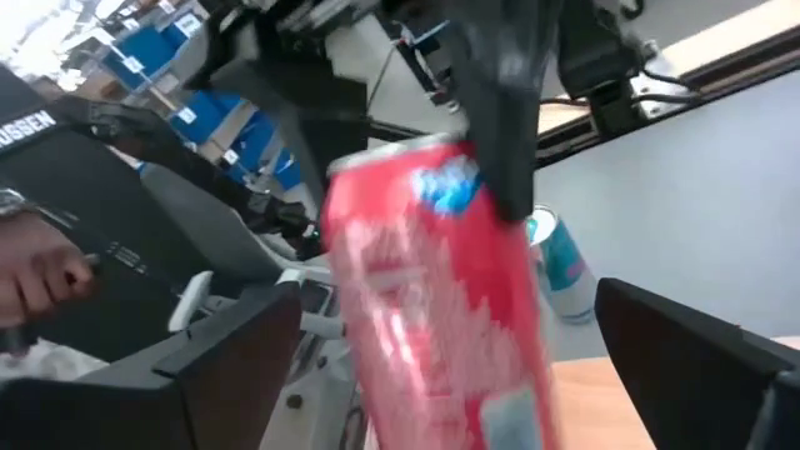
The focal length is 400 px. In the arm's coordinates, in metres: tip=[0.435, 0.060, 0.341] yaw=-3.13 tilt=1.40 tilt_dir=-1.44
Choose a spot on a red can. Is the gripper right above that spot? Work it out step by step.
Red can: at (431, 263)
Spot straight below the gripper: (440, 296)
Error right in the image ≈ 0.003 m
Error up in the image ≈ 0.003 m
Image right, in the arm's axes = (cos(yaw), sin(yaw)) = (cos(-3.13), sin(-3.13)) = (-1.000, -0.012)
Image up, in the arm's axes = (-sin(yaw), cos(yaw)) = (0.012, -1.000)
Move = error right × image right + error up × image up = 0.003 × (-1.000, -0.012) + 0.003 × (0.012, -1.000) = (-0.003, -0.003) m
Target = tip + move = (0.435, 0.060) + (-0.003, -0.003) = (0.432, 0.057) m
Distance to move = √((-0.003)² + (-0.003)²) = 0.004 m
Lined up (within 0.02 m)? 0.004 < 0.02, so yes
